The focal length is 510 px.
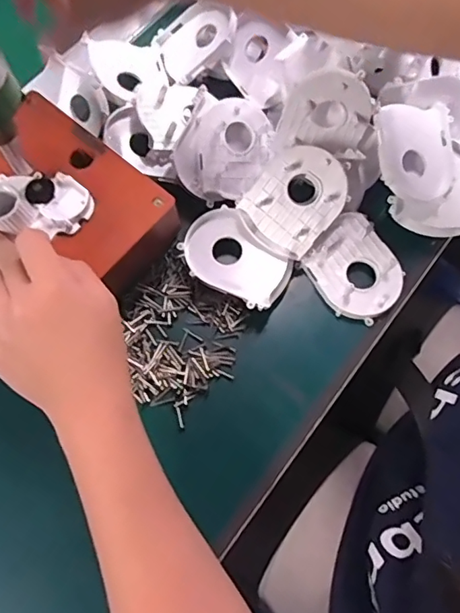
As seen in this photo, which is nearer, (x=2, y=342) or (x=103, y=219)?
(x=2, y=342)

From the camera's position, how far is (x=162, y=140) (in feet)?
1.33

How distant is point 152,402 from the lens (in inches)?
15.00

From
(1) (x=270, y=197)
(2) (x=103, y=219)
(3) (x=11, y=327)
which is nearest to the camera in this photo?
(3) (x=11, y=327)

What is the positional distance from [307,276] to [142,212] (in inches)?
5.52

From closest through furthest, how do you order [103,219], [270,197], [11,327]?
[11,327]
[103,219]
[270,197]

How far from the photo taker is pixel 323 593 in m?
0.48

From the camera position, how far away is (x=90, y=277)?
322 mm

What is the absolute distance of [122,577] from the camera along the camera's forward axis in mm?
294

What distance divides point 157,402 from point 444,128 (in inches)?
12.40

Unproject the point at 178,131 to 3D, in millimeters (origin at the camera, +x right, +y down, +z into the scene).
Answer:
(-43, -146, 415)

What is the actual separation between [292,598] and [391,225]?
352 mm

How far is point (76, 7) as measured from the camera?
313 mm

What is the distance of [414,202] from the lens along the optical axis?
39.3 cm

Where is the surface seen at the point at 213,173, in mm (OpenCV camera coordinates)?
(-13, -107, 400)

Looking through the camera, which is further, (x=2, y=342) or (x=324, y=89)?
(x=324, y=89)

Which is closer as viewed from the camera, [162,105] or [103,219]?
[103,219]

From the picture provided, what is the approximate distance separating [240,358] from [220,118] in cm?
19.0

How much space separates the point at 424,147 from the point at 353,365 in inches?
7.33

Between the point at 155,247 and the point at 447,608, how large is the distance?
287mm

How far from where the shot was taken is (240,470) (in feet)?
1.21

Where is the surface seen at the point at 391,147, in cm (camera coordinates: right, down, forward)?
(12.4, -12.2, 38.2)

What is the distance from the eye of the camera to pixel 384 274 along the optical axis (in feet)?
1.31
